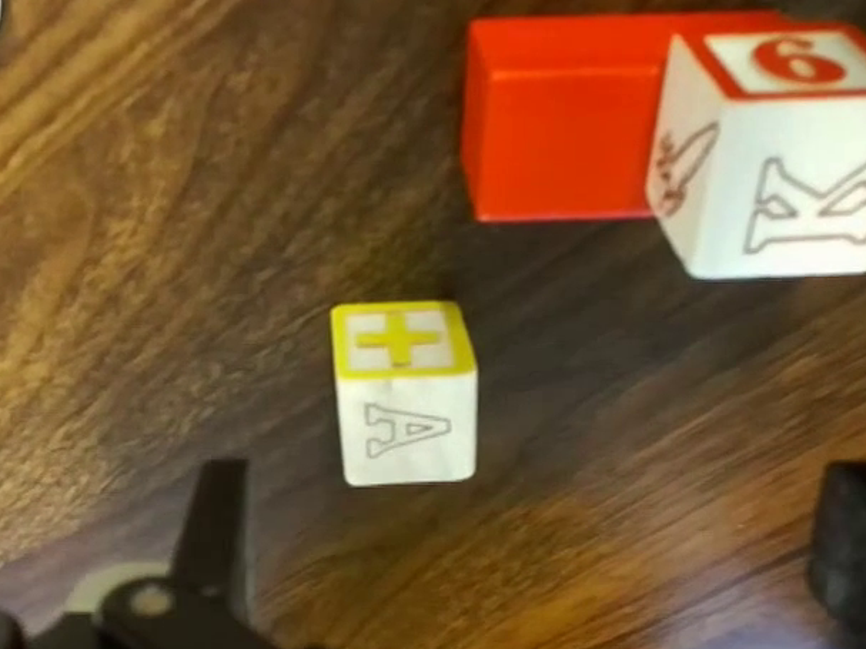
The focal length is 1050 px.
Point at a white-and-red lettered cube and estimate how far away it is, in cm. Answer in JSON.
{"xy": [791, 103], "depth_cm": 15.0}
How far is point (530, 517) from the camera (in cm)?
28.4
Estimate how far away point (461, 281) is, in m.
0.237
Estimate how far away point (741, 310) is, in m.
0.243
